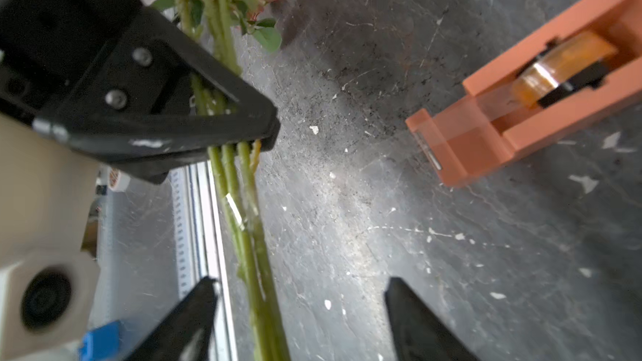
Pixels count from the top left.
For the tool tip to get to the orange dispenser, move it 0.12 m right, 0.08 m up and 0.05 m forward.
